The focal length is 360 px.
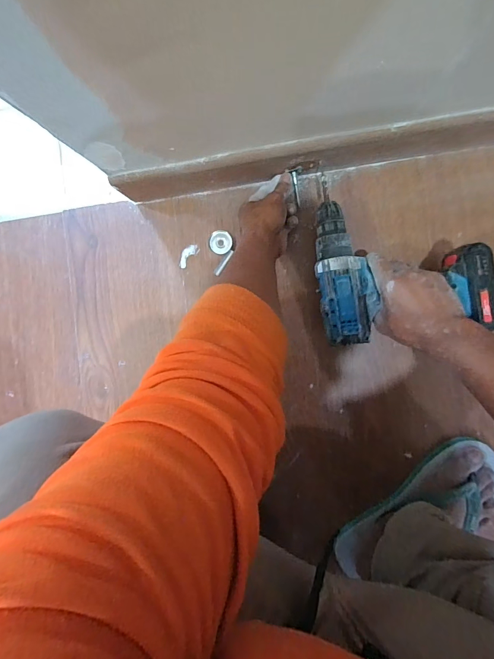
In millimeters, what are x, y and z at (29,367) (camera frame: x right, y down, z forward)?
(-374, 62, 616)

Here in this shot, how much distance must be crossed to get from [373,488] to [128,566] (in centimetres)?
52.3

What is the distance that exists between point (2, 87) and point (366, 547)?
69.8 centimetres

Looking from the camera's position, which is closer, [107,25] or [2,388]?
[107,25]

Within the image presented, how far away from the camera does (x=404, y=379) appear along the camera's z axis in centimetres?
56.8

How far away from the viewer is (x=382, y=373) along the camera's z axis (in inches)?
22.37

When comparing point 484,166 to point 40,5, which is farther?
point 484,166

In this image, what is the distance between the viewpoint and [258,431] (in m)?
0.24

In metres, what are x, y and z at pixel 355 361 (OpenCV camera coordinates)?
(0.169, 0.046, 0.569)

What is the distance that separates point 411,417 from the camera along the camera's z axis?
1.885 ft

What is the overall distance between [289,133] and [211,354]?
0.33 metres

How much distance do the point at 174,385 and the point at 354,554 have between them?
48.4 centimetres

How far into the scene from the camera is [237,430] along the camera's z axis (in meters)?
0.22

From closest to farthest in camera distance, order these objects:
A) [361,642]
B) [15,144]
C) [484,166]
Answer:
[361,642] → [484,166] → [15,144]

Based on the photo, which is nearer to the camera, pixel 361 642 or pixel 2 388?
pixel 361 642

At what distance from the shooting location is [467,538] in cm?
43.5

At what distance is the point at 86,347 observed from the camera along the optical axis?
23.91 inches

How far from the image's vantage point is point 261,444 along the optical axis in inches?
9.39

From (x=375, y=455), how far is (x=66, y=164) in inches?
36.48

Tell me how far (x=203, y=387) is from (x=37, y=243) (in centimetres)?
52.4

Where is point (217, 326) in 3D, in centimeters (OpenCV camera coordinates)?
(-2.5, -0.5, 29.3)

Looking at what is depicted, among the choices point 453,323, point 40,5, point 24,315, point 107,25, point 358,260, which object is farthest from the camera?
point 24,315

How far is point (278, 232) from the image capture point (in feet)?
1.54
